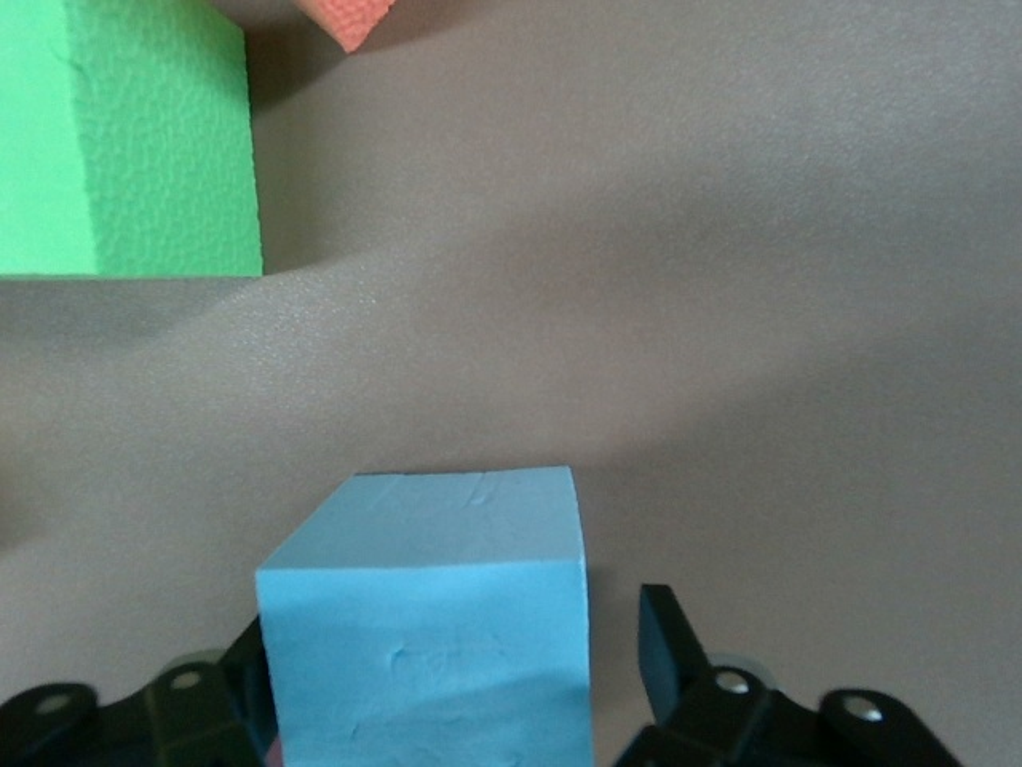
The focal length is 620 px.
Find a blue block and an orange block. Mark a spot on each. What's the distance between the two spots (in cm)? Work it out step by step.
Blue block: pixel (423, 611), depth ≈ 11.2 cm
Orange block: pixel (348, 32), depth ≈ 14.4 cm
Difference in the image plane ≈ 12.6 cm
Depth difference = 14.4 - 11.2 = 3.2 cm
Straight-line distance = sqrt(difference in the image plane^2 + depth difference^2) = sqrt(12.6^2 + 3.2^2) = 13.0 cm
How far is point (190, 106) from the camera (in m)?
0.132
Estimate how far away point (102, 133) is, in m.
0.107
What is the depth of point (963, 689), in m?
0.174
